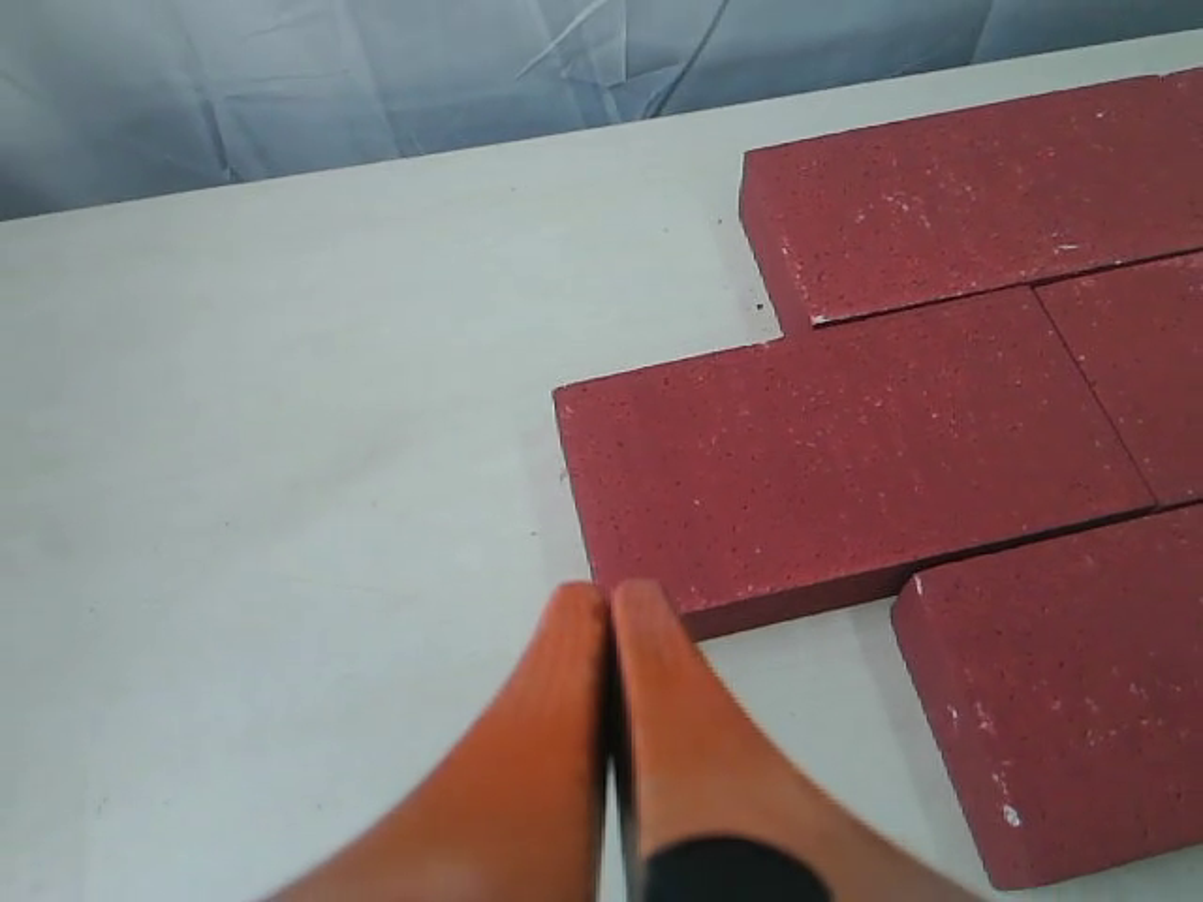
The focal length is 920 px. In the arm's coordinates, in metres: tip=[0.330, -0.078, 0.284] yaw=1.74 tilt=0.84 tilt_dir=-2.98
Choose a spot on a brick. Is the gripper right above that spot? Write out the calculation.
Brick: pixel (1055, 653)
Where the gripper would land: (595, 820)
Offset right in the picture ≈ 0.177 m
Offset up in the picture ≈ 0.057 m
Picture right, in the arm's axes = (cos(yaw), sin(yaw)) = (cos(1.74), sin(1.74)) = (-0.168, 0.986)
Picture up, in the arm's axes = (-sin(yaw), cos(yaw)) = (-0.986, -0.168)
Move = offset right · picture right + offset up · picture up = 0.177 · (-0.168, 0.986) + 0.057 · (-0.986, -0.168) = (-0.086, 0.165) m
Goal = tip + move = (0.330, -0.078) + (-0.086, 0.165) = (0.244, 0.087) m
Length of the move = √((-0.086)² + 0.165²) = 0.186 m
Lined up (within 0.02 m)? 0.186 ≥ 0.02, so no
